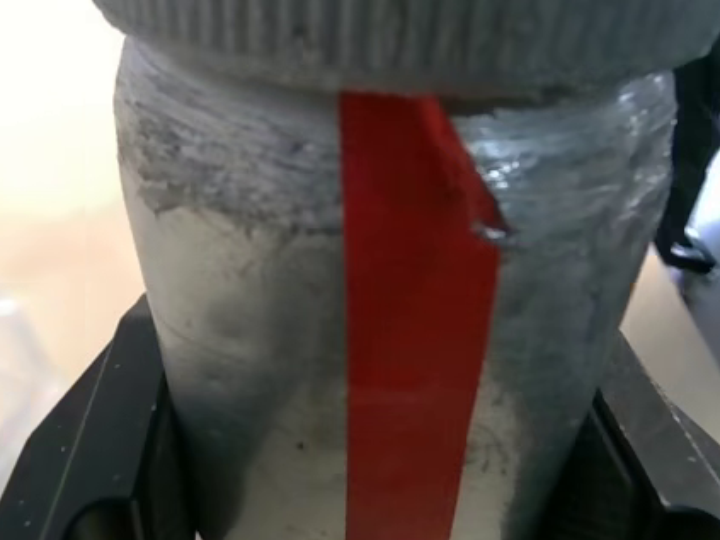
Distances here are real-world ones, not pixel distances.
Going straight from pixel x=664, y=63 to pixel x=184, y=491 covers 6 cm.
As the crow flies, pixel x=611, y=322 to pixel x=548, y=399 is 1 cm.
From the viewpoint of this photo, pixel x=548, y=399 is 6 cm away.
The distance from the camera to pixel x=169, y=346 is 6 cm.
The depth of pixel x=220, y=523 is 7 cm.
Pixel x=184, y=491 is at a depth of 7 cm.
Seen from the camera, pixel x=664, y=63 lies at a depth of 6 cm.
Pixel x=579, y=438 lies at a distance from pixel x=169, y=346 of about 4 cm.
